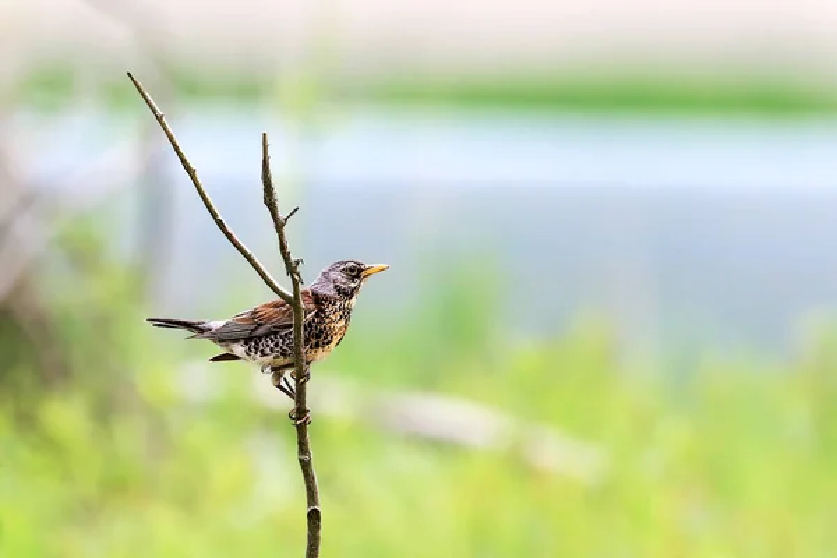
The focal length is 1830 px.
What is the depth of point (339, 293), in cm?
173.6
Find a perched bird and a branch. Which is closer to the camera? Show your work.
Perched bird: at (276, 324), depth ~ 177.6 cm
Branch: at (283, 295), depth ~ 154.8 cm
Compare the depths: 154.8 < 177.6
Closer: branch
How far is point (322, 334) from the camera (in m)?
1.74
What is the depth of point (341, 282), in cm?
173.3
